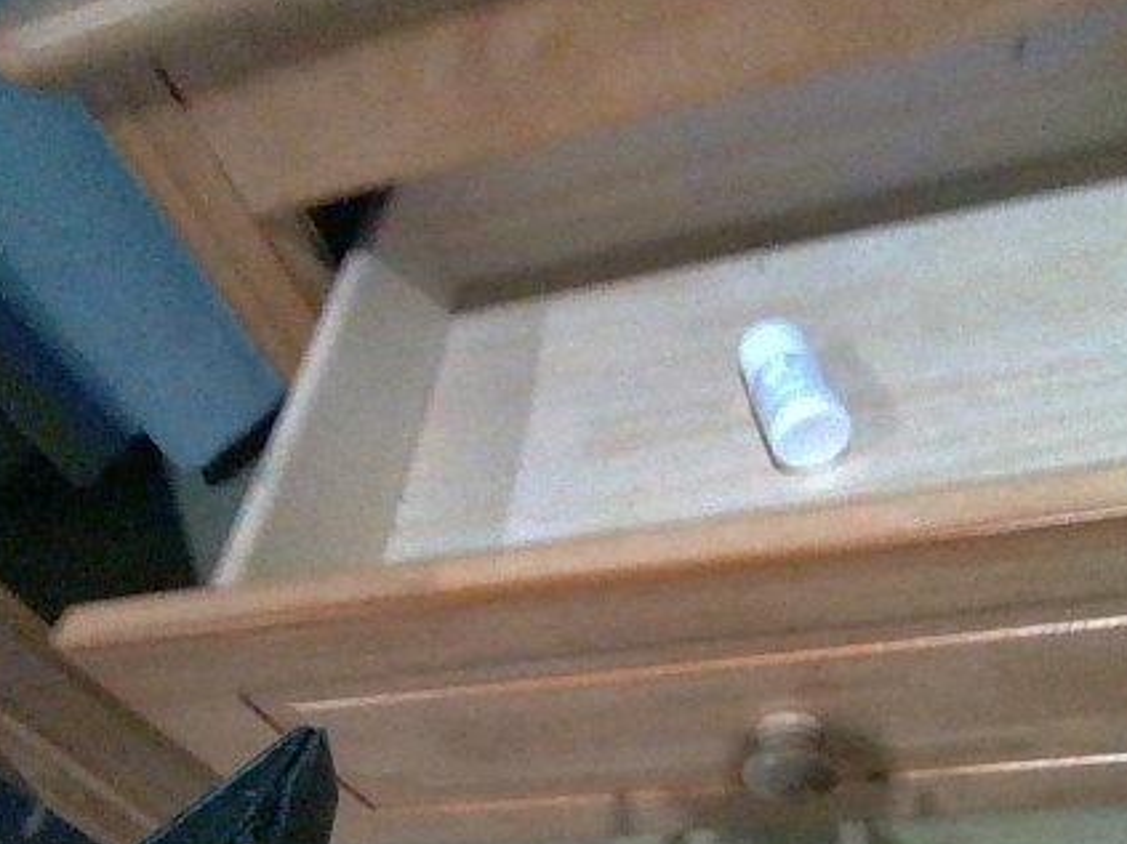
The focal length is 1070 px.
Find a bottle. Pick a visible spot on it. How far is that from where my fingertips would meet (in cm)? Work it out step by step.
Where the fingertips would meet: pixel (750, 777), depth ≈ 10.2 cm
Bottle: pixel (795, 395), depth ≈ 38.0 cm
Ahead = object depth - fingertip depth = 38.0 - 10.2 = 27.8 cm
Right of the fingertips ≈ 4.0 cm
Down from the fingertips ≈ -7.8 cm
Distance = √(ahead² + right² + down²) = √(27.8² + 4.0² + (-7.8)²) = 29.1 cm
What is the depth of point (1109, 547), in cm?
22.9
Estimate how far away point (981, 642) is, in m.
0.259
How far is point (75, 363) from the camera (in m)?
0.877
